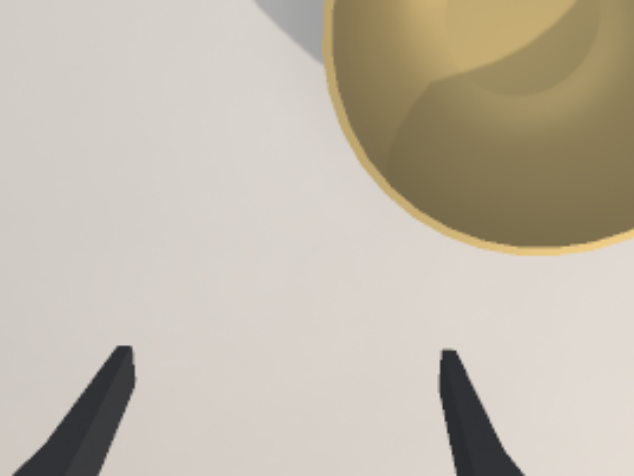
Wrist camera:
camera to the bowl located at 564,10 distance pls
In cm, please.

24.4

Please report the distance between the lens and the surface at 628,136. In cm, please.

24.8

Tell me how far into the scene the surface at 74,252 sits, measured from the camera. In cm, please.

29.2

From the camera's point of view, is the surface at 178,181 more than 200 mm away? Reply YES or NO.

YES.

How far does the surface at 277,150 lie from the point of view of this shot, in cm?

27.2

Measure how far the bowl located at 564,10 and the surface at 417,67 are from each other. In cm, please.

5.7

